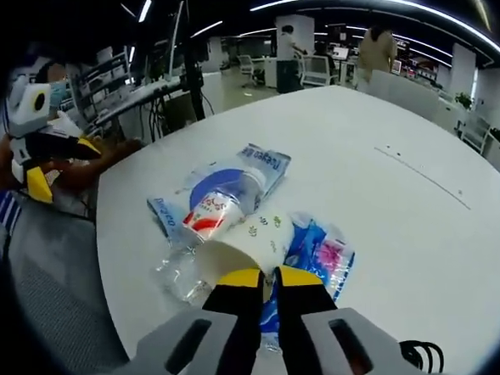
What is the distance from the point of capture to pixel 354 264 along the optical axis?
0.537ft

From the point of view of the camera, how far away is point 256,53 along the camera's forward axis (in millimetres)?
4134

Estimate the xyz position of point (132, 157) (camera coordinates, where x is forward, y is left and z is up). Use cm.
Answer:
(41.6, 33.0, 8.0)

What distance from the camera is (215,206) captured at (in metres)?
0.177

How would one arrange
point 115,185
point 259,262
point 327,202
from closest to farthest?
point 259,262 → point 327,202 → point 115,185

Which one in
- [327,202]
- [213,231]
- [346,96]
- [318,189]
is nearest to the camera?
[213,231]

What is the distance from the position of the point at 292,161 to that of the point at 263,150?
5.7cm

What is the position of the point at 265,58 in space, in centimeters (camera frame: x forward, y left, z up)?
(329.3, -30.2, 294.2)

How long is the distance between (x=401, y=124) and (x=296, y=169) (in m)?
0.502

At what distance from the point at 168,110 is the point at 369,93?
177.8 cm

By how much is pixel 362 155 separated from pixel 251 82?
4514 mm

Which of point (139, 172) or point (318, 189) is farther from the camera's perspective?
point (139, 172)

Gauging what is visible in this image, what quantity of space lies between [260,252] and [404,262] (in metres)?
0.191

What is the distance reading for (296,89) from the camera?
3.041 m

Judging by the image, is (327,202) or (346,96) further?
(346,96)

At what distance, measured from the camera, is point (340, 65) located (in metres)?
2.475

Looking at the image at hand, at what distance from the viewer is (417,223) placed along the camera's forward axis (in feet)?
0.578

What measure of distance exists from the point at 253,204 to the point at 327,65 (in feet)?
9.421

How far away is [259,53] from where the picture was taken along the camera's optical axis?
4145 mm

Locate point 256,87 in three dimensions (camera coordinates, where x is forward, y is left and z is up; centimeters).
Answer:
(380.0, -12.3, 237.2)

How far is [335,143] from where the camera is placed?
35.0 centimetres

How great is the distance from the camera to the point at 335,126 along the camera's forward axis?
0.411 meters

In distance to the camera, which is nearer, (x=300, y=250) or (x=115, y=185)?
(x=300, y=250)
